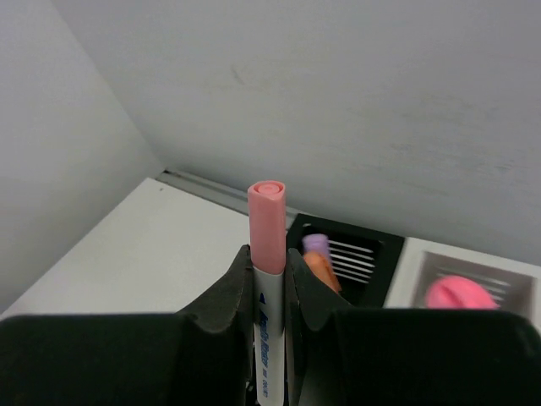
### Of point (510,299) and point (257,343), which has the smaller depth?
Point (257,343), it seems.

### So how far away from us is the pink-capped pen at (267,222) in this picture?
Approximately 4.3 in.

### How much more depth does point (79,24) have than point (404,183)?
About 6.9 in further away.

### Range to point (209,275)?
Close to 19.0 in.

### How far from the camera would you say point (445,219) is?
I'd estimate 15.8 in.

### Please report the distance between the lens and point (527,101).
10.2 in or so.

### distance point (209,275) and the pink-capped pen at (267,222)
Approximately 15.7 in.

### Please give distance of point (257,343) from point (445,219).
~13.7 in

